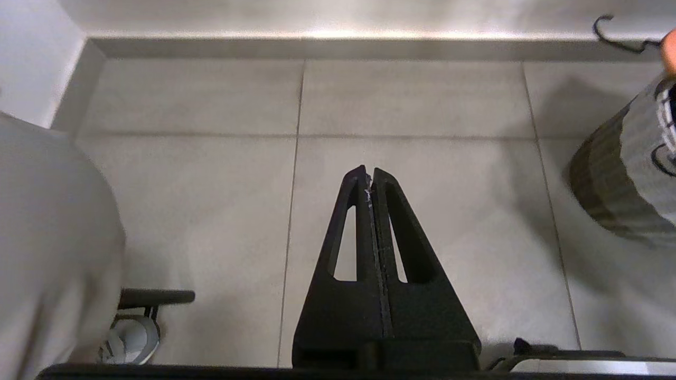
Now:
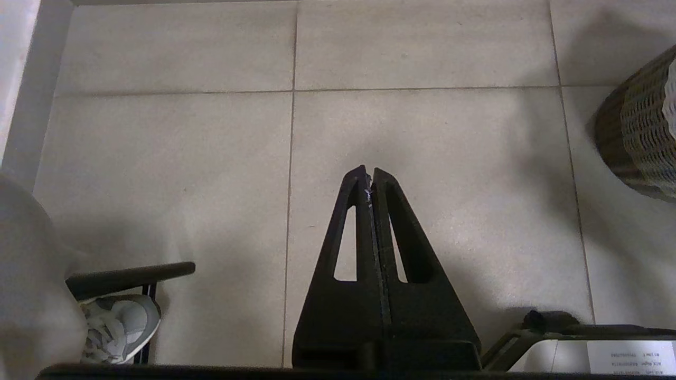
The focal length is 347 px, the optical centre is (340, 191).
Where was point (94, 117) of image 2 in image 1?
[113, 154]
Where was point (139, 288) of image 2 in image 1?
[142, 309]
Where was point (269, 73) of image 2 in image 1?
[276, 120]
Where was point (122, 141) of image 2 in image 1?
[136, 175]
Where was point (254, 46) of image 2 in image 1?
[264, 96]
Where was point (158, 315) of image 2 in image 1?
[157, 337]
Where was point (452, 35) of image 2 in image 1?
[439, 92]
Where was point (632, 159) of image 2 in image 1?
[602, 201]
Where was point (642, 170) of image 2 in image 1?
[611, 211]
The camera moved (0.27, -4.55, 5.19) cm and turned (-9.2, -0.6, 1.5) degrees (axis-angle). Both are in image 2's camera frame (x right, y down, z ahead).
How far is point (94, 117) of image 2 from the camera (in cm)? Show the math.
In image 1: (113, 154)
Lens distortion: small
With the camera's turn undone = (113, 154) rotated by (9.2, 0.6, -1.5) degrees = (110, 103)
Disparity in x = 110 - 94 = 16 px
Pixels from centre = 110 - 340 = -230 px
Depth = (focal length * move right - pixels from centre * move ahead) / disparity = (347 * 0.27 - (-230) * 5.19) / 16 = (93.69 - (-1193.7)) / 16 = 1287.39 / 16 = 80.5 cm
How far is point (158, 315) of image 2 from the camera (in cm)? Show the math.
In image 1: (157, 337)
Lens distortion: small
With the camera's turn undone = (157, 337) rotated by (9.2, 0.6, -1.5) degrees = (174, 279)
Disparity in y = 279 - 315 = -36 px
Pixels from centre = 279 - 191 = 88 px
Depth = (focal length * move down - pixels from centre * move ahead) / disparity = (347 * (-4.55) - 88 * 5.19) / (-36) = (-1578.85 - 456.72) / (-36) = -2035.57 / (-36) = 56.5 cm
